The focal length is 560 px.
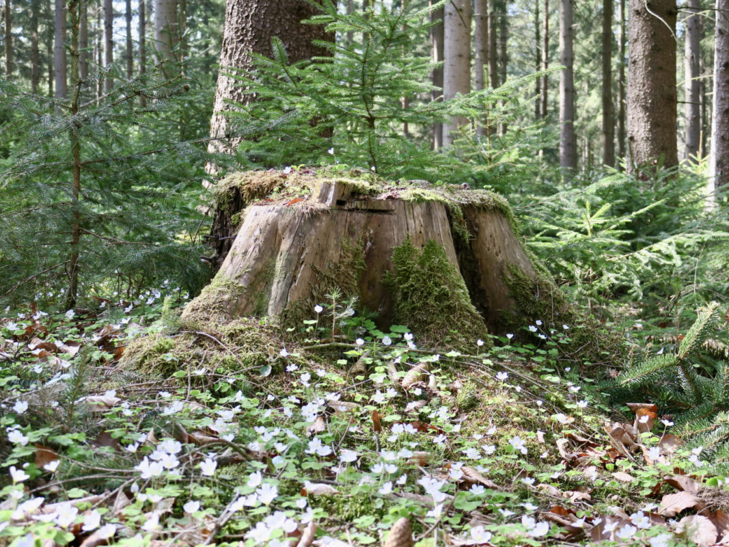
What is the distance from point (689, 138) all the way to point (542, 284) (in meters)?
16.7

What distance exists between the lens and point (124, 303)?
4403 millimetres

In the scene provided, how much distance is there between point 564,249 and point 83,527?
15.0 ft

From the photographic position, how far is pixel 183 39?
28.0ft

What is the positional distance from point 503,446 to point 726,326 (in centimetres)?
256

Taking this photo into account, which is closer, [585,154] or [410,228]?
[410,228]

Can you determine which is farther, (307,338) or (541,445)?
(307,338)

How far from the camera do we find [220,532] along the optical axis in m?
1.69

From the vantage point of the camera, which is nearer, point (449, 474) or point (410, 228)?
point (449, 474)

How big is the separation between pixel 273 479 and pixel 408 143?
368 centimetres

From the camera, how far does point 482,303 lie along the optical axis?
12.8ft

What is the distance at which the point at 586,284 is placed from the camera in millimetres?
4913

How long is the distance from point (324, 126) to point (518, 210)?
2.15 meters

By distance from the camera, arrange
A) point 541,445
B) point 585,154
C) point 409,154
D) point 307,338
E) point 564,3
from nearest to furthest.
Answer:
point 541,445
point 307,338
point 409,154
point 564,3
point 585,154

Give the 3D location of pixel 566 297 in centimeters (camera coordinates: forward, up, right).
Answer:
(400, -17, 145)

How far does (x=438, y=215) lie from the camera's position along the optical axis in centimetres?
366

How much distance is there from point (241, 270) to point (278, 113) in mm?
1994

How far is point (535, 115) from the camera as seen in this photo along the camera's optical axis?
26.2m

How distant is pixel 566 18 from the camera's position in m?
14.6

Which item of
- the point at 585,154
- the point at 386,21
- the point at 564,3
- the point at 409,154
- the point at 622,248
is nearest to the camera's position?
the point at 386,21

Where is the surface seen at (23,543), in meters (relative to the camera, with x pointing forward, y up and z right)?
(1.34, -0.65, -0.82)

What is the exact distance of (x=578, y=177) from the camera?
24.9 ft

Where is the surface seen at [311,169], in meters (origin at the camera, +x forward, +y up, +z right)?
(4.18, 0.78, -0.39)
